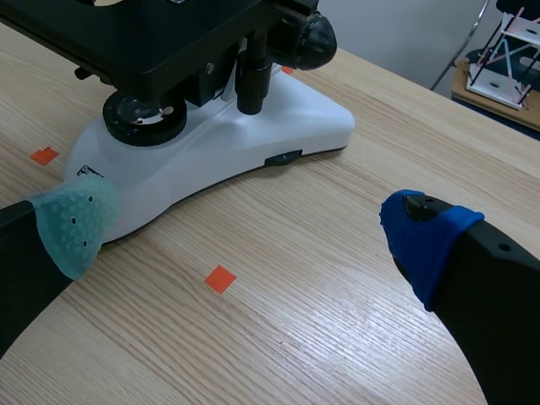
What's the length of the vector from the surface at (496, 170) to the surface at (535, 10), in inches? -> That's roughly 32.1 inches.
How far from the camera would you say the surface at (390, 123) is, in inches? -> I'd estimate 18.1 inches.
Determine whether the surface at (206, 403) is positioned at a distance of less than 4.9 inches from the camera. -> no
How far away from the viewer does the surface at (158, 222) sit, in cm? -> It's about 33.7 centimeters away.
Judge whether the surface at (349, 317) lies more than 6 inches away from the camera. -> yes
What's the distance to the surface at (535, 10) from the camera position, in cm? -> The camera is 94.6 centimeters from the surface at (535, 10).
